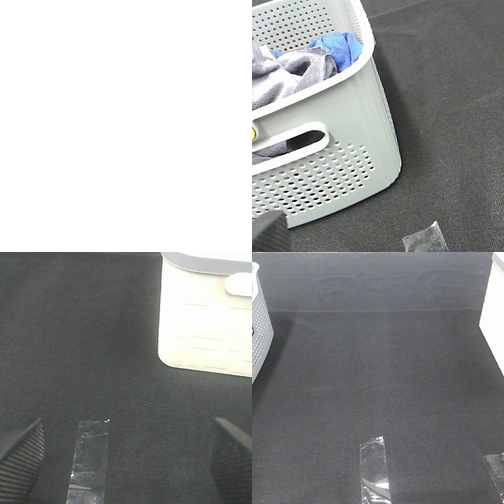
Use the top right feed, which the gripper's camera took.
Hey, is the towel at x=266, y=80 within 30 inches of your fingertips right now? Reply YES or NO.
YES
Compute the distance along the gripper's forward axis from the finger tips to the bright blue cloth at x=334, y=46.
17.0 inches
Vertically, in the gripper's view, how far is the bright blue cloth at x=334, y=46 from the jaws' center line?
0.9 inches up
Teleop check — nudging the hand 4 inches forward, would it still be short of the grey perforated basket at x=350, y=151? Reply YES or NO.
YES
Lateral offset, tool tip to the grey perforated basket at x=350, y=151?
2.4 inches to the left
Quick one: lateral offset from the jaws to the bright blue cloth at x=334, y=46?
4.3 inches to the left
